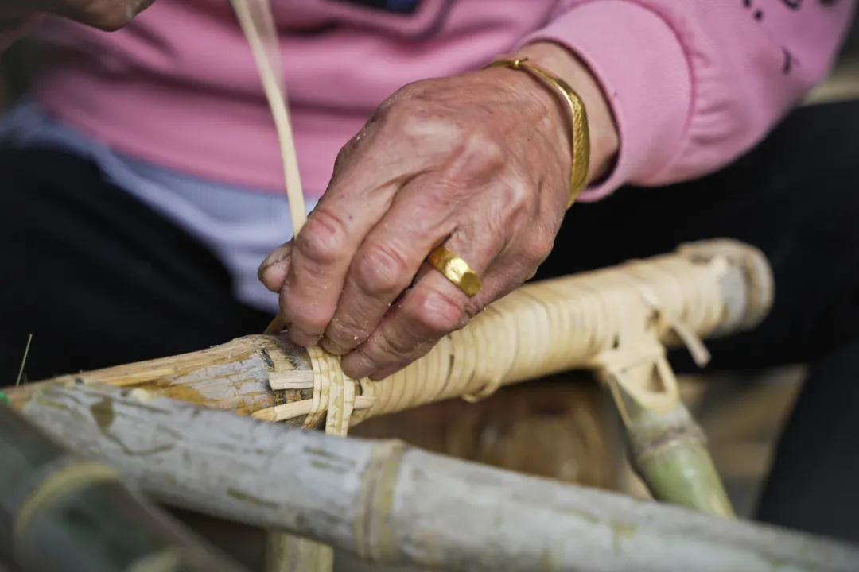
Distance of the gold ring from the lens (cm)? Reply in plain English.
It's 43.7 cm away.
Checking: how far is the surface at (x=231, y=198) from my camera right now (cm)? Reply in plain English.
Somewhere near 59.1 cm.
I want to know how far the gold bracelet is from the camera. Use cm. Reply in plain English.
The camera is 49.2 cm from the gold bracelet.
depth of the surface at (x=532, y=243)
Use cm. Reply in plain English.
46.6 cm from the camera.
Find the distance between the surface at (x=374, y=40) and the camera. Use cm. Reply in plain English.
About 53.3 cm from the camera.
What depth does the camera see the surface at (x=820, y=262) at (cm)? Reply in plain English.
It's 64.9 cm away.
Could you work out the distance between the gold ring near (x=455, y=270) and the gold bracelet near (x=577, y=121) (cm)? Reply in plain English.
It comes to 10.1 cm.
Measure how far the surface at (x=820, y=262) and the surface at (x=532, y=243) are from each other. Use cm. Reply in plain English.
Estimated: 25.6 cm.
